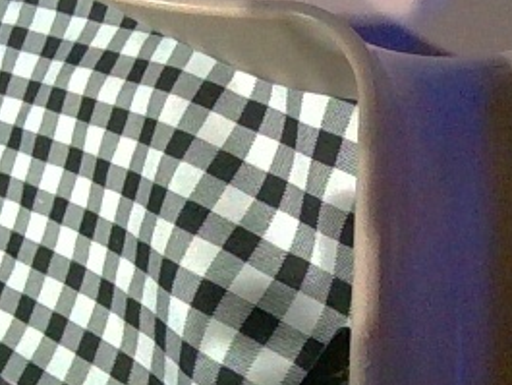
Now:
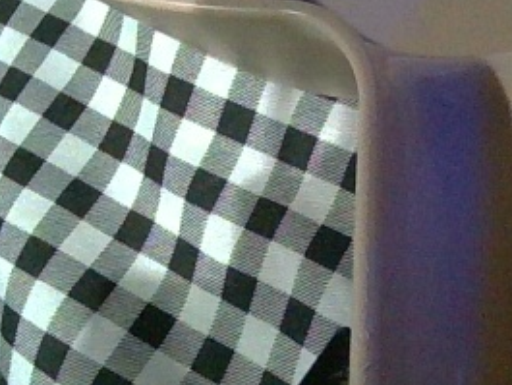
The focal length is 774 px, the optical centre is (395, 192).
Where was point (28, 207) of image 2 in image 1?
[199, 253]
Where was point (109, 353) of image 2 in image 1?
[278, 382]
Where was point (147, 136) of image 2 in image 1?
[301, 185]
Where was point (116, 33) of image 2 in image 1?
[267, 94]
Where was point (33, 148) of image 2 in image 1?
[200, 200]
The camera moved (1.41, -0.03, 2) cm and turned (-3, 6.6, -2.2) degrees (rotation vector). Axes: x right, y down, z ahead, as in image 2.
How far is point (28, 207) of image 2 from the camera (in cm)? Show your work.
Same point in image 1: (199, 253)
Lens distortion: small
Without the rotation = (199, 253) rotated by (3, -6.6, 2.2) degrees = (100, 204)
Disparity in x = 100 − 28 = 72 px
Pixels from centre = 100 − 395 = -295 px
Depth = (focal length × move right − pixels from centre × move ahead) / disparity = (774 × 1.41 − (-295) × 2) / 72 = (1091.34 − (-590)) / 72 = 1681.34 / 72 = 23.4 cm
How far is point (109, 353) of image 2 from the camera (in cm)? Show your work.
Same point in image 1: (278, 382)
Lens distortion: small
Without the rotation = (278, 382) rotated by (3, -6.6, 2.2) degrees = (180, 337)
Disparity in x = 180 − 109 = 71 px
Pixels from centre = 180 − 395 = -215 px
Depth = (focal length × move right − pixels from centre × move ahead) / disparity = (774 × 1.41 − (-215) × 2) / 71 = (1091.34 − (-430)) / 71 = 1521.34 / 71 = 21.4 cm
